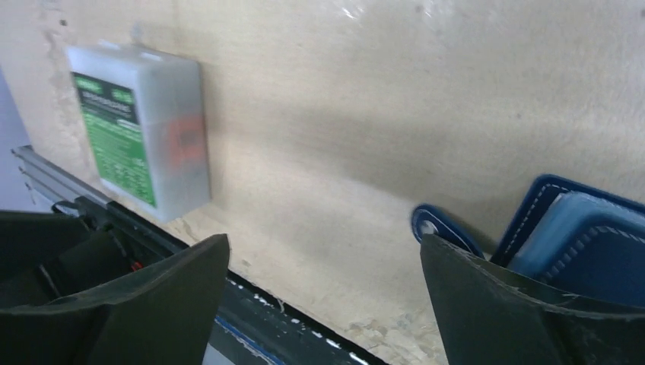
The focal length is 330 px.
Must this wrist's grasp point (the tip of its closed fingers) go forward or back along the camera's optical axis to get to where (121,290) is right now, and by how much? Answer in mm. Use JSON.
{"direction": "back", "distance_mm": 70}

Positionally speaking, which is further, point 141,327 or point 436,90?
point 436,90

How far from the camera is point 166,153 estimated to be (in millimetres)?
208

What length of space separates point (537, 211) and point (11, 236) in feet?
0.72

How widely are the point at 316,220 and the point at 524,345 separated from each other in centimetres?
14.1

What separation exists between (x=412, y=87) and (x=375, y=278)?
0.360 ft

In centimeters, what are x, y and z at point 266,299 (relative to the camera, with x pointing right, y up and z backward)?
(-5.0, -9.0, -26.6)

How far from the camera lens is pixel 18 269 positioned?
152 mm

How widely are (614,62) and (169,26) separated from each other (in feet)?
0.76

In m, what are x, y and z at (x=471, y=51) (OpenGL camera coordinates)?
(0.053, 0.051, -0.123)

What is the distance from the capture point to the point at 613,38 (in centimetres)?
10.1

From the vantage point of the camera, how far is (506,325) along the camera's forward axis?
78 millimetres

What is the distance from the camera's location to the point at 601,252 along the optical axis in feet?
0.38

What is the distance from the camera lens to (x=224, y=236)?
0.14m

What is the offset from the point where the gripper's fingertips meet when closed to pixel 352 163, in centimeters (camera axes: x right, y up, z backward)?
(1.4, 3.8, -2.3)

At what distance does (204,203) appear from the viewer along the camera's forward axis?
9.89 inches

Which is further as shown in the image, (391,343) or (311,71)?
(391,343)

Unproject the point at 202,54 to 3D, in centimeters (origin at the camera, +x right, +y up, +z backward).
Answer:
(-7.8, 8.3, -20.4)

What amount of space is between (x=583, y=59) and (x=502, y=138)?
3.5 centimetres

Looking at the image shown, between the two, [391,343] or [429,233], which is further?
[391,343]

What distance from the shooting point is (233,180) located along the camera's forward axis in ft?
0.77

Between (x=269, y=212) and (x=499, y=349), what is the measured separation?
0.17 meters

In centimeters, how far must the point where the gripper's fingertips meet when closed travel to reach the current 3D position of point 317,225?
5.5

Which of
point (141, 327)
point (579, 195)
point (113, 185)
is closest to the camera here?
point (141, 327)

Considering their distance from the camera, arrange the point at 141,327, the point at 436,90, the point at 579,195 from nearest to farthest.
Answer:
the point at 141,327
the point at 579,195
the point at 436,90

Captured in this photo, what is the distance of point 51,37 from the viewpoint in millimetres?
311

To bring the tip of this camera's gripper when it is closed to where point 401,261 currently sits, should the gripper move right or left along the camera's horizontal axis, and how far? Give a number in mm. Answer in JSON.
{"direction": "right", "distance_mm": 41}
